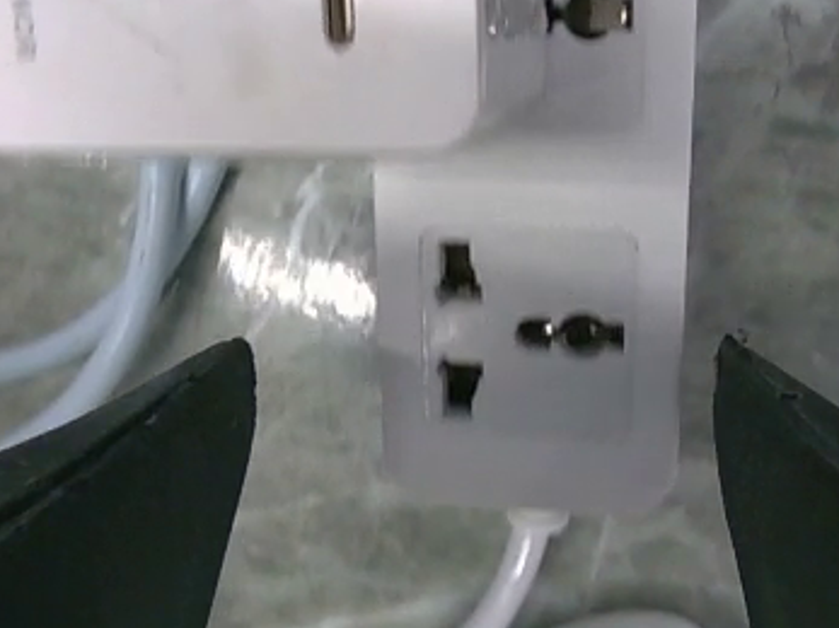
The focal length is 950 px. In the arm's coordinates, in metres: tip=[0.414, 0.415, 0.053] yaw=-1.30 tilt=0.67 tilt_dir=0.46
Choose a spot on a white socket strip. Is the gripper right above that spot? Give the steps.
White socket strip: pixel (550, 225)
Going straight down, the gripper lands at: (481, 363)
Offset right in the picture ≈ 0.011 m
Offset up in the picture ≈ 0.023 m
Picture right, in the arm's axes = (cos(yaw), sin(yaw)) = (cos(-1.30), sin(-1.30)) = (0.267, -0.964)
Picture up, in the arm's axes = (-sin(yaw), cos(yaw)) = (0.964, 0.267)
Move = offset right × picture right + offset up × picture up = 0.011 × (0.267, -0.964) + 0.023 × (0.964, 0.267) = (0.025, -0.004) m
Target = tip + move = (0.414, 0.415) + (0.025, -0.004) = (0.439, 0.411) m
Distance to move = √(0.025² + (-0.004)²) = 0.025 m
Lined up (within 0.02 m)? 0.025 ≥ 0.02, so no
